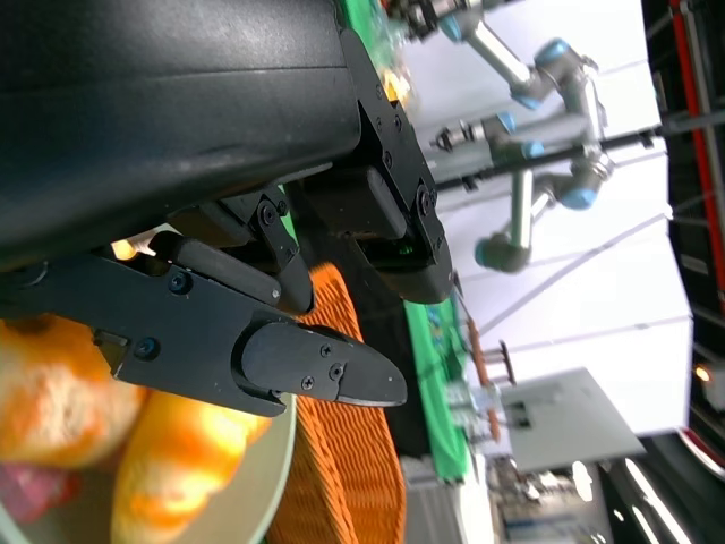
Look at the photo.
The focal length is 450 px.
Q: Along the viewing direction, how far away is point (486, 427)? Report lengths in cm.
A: 114.7
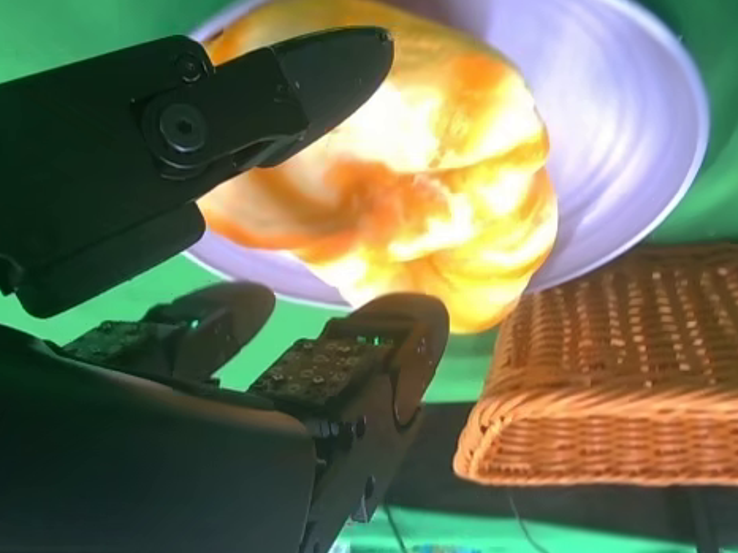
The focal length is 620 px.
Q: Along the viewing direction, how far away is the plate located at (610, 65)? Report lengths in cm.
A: 18.4
